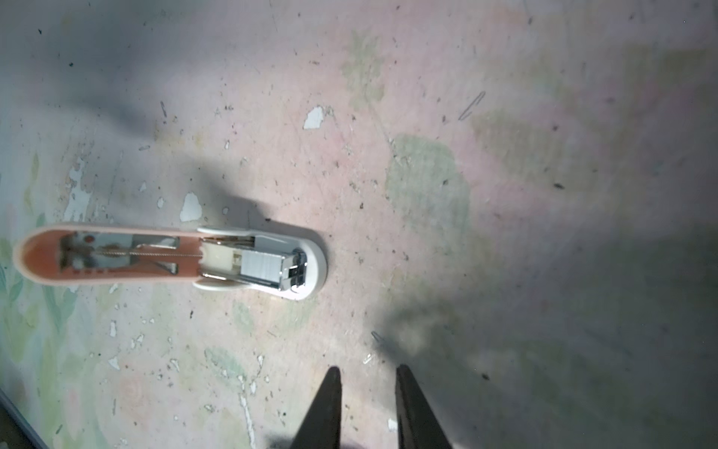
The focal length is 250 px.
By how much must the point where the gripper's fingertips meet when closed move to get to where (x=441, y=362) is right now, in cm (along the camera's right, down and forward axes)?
(3.2, -0.2, 0.8)

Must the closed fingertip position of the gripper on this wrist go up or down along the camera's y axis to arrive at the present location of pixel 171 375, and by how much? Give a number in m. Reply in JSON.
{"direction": "down", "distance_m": 0.038}

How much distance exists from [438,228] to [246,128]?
11.8cm

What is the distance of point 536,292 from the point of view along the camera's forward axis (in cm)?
9.0

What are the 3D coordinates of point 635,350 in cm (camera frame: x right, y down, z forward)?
(8.6, 3.4, 8.0)

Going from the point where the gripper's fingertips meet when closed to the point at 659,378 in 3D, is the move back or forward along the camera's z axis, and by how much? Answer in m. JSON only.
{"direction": "back", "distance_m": 0.017}

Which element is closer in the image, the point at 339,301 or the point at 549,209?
the point at 549,209

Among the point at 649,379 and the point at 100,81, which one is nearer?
the point at 649,379

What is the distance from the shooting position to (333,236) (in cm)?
12.2

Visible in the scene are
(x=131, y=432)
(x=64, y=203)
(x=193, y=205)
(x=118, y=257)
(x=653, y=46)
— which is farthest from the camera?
(x=64, y=203)

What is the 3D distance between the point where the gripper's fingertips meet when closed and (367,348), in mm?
21

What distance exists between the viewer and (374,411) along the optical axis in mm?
114

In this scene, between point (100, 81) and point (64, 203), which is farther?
point (64, 203)

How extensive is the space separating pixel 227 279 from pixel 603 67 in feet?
0.547

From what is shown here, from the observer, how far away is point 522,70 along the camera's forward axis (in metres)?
0.091

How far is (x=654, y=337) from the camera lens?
0.256 ft

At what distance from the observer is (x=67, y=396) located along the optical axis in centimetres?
22.8

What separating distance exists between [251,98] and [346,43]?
61 mm

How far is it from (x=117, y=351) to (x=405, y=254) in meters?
0.238

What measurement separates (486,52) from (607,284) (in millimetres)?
87

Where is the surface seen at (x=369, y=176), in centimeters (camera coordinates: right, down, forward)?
(0.2, -2.5, 11.4)

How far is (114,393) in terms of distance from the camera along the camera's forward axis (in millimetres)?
197

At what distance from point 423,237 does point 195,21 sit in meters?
0.189

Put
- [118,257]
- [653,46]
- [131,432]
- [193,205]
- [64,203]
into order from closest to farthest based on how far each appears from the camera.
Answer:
[653,46] < [118,257] < [193,205] < [131,432] < [64,203]

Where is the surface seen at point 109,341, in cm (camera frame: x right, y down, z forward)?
(-20.3, 7.9, 20.0)

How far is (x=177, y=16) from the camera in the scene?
16.5 cm

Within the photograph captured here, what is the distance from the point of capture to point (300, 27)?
0.128 meters
